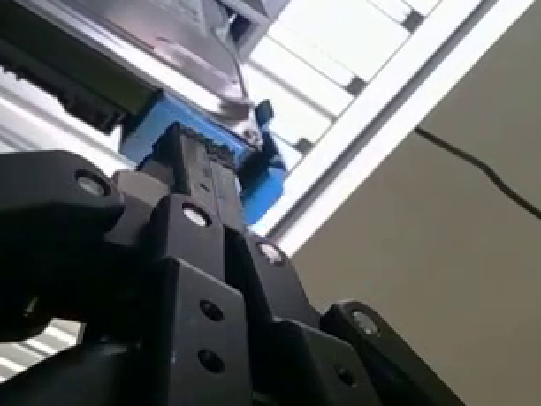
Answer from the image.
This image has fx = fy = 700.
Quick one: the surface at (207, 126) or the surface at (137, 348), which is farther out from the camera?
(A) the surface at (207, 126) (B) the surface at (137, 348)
A
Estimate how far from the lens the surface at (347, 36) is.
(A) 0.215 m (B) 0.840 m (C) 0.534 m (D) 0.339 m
D
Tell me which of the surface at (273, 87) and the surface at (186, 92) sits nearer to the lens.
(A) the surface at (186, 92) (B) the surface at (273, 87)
A
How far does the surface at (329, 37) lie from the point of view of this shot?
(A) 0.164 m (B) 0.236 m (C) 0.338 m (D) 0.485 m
C
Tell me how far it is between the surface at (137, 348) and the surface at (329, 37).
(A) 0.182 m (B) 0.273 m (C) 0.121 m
B
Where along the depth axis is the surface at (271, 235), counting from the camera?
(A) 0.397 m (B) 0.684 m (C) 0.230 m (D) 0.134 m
A
